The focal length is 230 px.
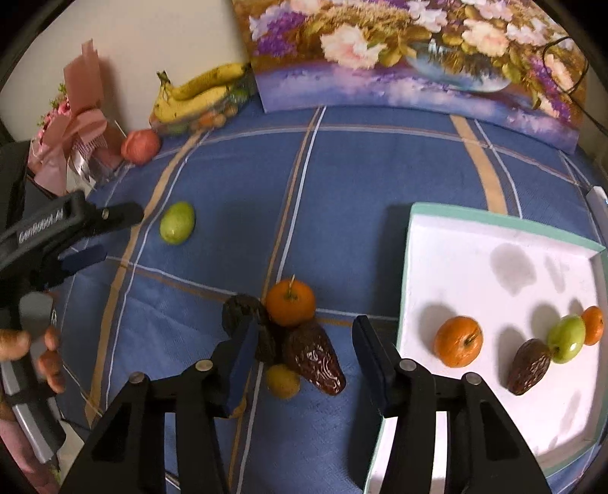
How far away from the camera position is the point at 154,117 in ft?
1.060

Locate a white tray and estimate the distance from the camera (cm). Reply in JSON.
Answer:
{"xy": [494, 243], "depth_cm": 15.8}

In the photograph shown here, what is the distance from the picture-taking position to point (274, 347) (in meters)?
0.152

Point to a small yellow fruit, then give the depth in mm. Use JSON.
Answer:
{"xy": [282, 381], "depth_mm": 138}

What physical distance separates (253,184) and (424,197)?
0.179 meters

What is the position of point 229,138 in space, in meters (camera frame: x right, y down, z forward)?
(-0.111, -0.185, 0.307)

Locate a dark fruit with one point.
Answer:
[241,310]

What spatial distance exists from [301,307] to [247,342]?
0.214ft

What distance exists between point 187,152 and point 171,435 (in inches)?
15.59

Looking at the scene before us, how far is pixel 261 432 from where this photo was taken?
142 mm

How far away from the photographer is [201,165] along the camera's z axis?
11.53 inches

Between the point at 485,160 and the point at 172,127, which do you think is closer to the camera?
the point at 485,160

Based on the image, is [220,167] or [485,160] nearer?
[485,160]

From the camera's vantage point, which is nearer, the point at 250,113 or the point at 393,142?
the point at 393,142

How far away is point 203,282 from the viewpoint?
0.684 feet

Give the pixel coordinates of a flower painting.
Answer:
(410, 57)

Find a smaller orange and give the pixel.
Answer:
[594, 325]

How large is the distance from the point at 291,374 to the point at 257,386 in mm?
39

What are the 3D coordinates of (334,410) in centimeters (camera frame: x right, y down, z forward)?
(2.2, 10.6, 14.0)

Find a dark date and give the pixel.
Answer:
(530,366)

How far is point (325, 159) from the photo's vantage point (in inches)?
9.38

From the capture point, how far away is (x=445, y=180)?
192mm

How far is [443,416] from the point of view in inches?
4.61
